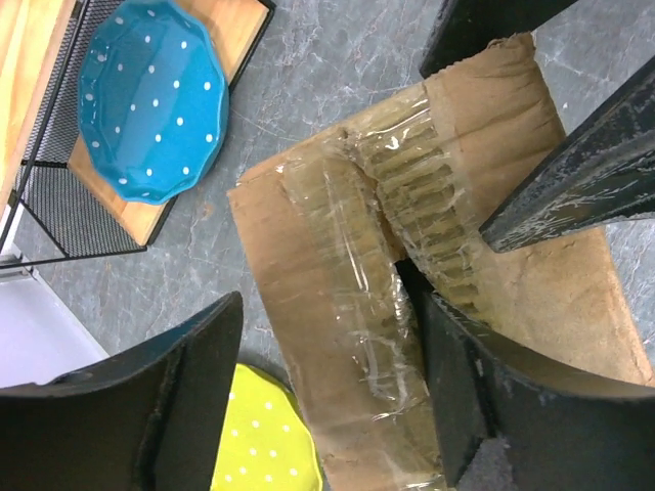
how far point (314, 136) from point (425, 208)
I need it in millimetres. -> The distance is about 42 millimetres.
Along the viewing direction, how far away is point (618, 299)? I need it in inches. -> Point (618, 299) sits about 4.0 inches away.
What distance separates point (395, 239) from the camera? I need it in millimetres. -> About 126 millimetres from the camera.
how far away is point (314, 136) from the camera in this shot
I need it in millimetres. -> Its depth is about 128 millimetres.
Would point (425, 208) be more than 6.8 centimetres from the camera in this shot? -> yep
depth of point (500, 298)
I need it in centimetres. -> Depth: 11.2 centimetres.
